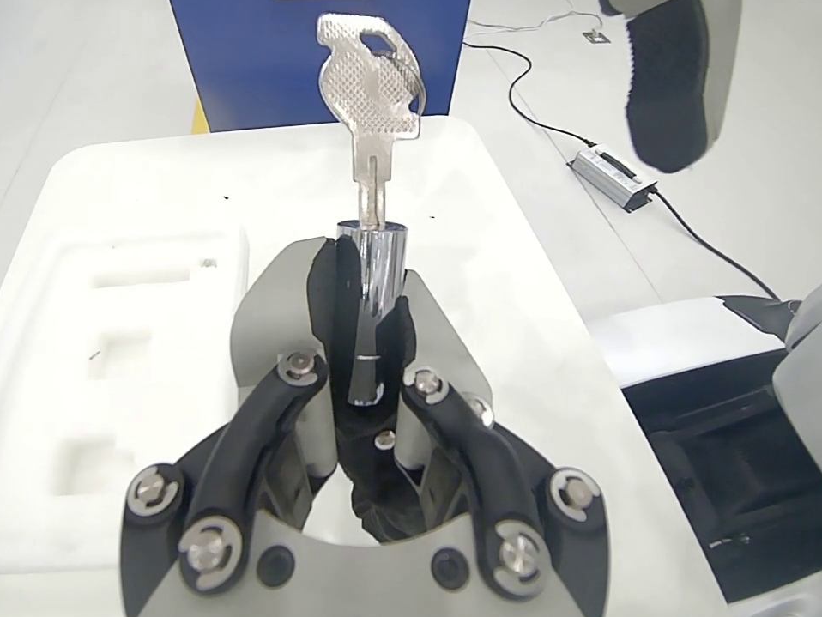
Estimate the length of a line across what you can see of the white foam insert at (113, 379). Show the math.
Physical size ~ 29.4 cm
Edges: (53, 570), (160, 235)
Size in the image = sqrt((160 - 53)**2 + (570 - 235)**2) = 352 px
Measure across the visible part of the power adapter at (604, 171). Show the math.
Physical size ~ 29.2 cm
Edges: (577, 153), (648, 201)
Size in the image = sqrt((648 - 577)**2 + (201 - 153)**2) = 86 px
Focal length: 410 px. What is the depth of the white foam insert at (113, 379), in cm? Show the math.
Distance from the camera = focal length * physical size / size in the image = 410 * 29.4 / 352 = 34.2 cm
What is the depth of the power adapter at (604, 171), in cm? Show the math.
Distance from the camera = focal length * physical size / size in the image = 410 * 29.2 / 86 = 139.2 cm
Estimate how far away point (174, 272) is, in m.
0.406
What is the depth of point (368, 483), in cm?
11.6
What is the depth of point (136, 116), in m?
1.627
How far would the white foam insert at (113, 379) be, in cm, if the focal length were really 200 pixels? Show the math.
Distance from the camera = focal length * physical size / size in the image = 200 * 29.4 / 352 = 16.7 cm
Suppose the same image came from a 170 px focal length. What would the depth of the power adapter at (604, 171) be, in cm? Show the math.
Distance from the camera = focal length * physical size / size in the image = 170 * 29.2 / 86 = 57.7 cm
